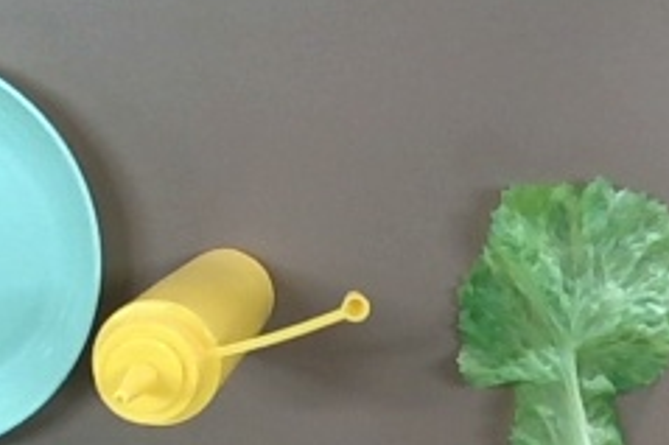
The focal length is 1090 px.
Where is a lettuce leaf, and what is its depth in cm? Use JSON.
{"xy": [580, 314], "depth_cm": 51.8}
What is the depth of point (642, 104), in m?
0.523
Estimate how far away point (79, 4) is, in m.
0.520
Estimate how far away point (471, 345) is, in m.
0.536
